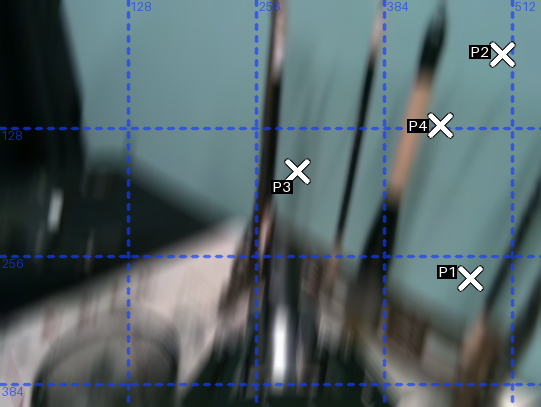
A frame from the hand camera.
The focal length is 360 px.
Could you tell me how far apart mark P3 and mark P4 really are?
190 mm
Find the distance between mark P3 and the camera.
476 mm
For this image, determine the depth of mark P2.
292 mm
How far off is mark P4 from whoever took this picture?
338 mm
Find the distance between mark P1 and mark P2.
212 mm
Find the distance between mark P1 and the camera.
362 mm
